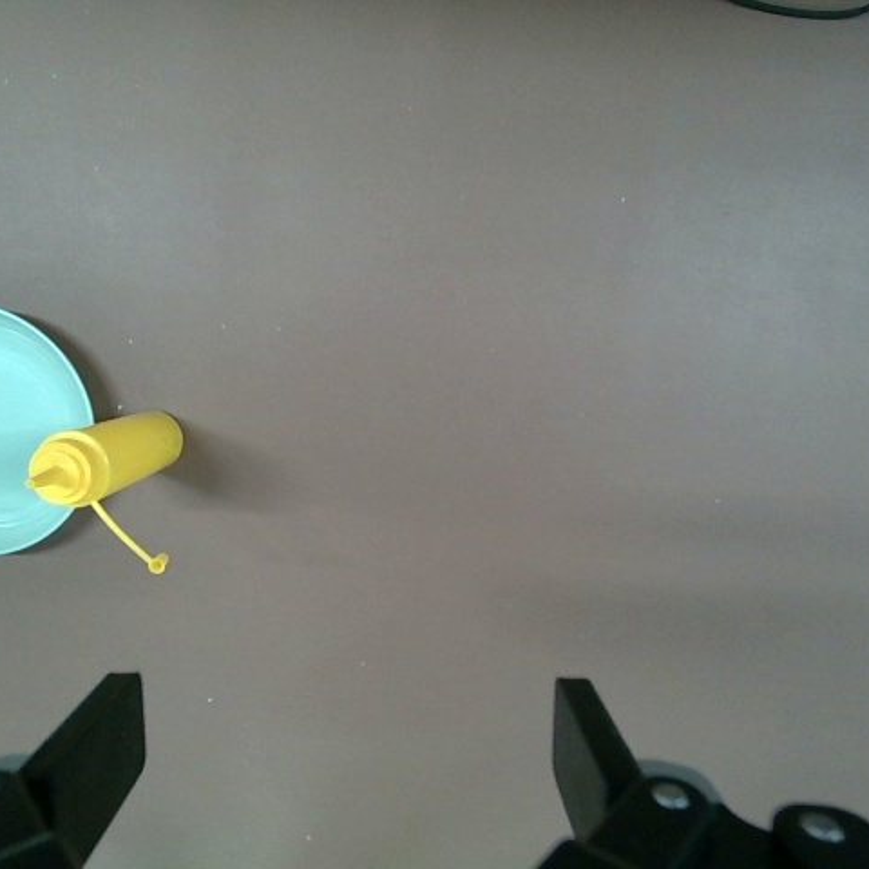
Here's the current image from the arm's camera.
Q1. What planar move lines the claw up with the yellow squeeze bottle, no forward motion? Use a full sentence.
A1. For a straight-on approach to the yellow squeeze bottle, shift the end effector 17.0 centimeters to the left and 1.6 centimeters up.

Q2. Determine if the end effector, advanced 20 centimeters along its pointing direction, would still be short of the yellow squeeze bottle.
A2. yes

